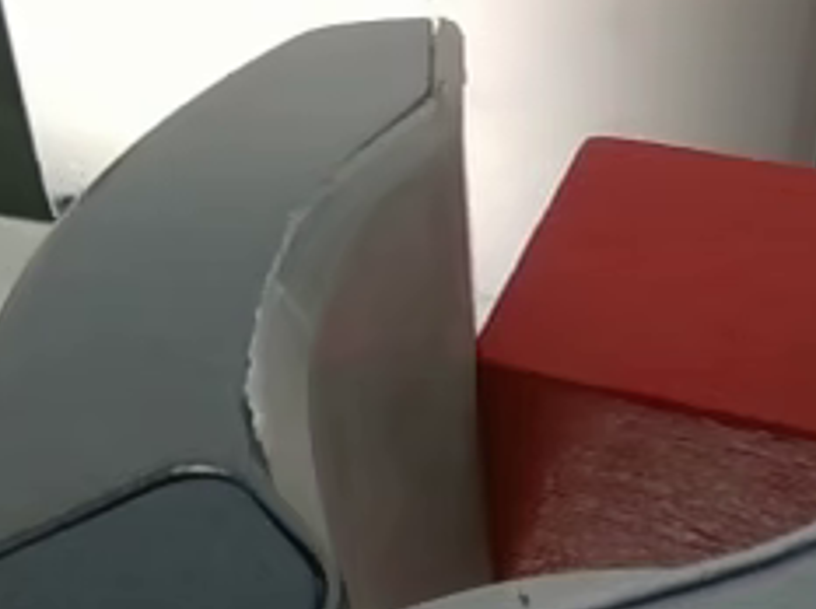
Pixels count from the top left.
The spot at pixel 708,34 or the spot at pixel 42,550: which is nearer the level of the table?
It's the spot at pixel 708,34.
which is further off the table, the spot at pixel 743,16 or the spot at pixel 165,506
It's the spot at pixel 165,506.
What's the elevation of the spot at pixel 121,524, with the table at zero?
It's 18.4 cm up.
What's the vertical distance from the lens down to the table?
The camera is at 22.7 cm.
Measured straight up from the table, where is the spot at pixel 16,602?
It's 18.9 cm up.
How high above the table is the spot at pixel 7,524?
It's 18.4 cm up.
